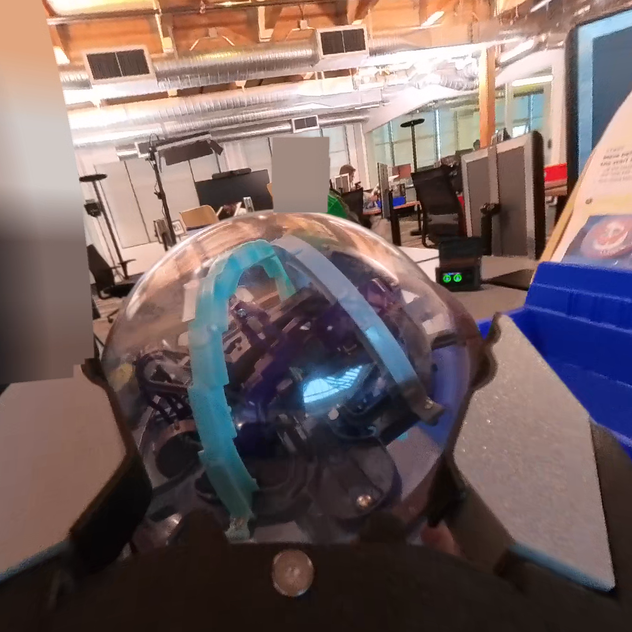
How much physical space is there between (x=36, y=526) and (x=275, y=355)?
0.074 meters

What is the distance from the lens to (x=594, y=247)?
1.331 feet

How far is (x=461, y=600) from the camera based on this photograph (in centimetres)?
4.8

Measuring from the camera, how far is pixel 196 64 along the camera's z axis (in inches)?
165.99

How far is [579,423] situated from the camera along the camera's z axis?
0.272 feet

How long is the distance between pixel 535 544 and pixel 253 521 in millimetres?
74

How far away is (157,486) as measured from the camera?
107 mm

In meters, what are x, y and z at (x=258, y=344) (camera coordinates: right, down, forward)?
(-0.021, 0.010, 0.119)

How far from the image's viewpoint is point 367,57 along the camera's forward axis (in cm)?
484.2

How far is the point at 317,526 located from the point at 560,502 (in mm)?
66

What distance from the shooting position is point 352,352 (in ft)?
0.387

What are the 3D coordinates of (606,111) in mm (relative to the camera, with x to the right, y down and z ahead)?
(490, -346, 664)

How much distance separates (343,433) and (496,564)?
0.185 ft

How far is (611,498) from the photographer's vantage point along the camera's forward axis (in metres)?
0.067

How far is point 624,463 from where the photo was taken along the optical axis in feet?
0.243

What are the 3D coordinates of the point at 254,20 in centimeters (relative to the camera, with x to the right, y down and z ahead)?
(-86.5, -389.8, 481.9)

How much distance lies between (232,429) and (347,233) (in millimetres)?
90
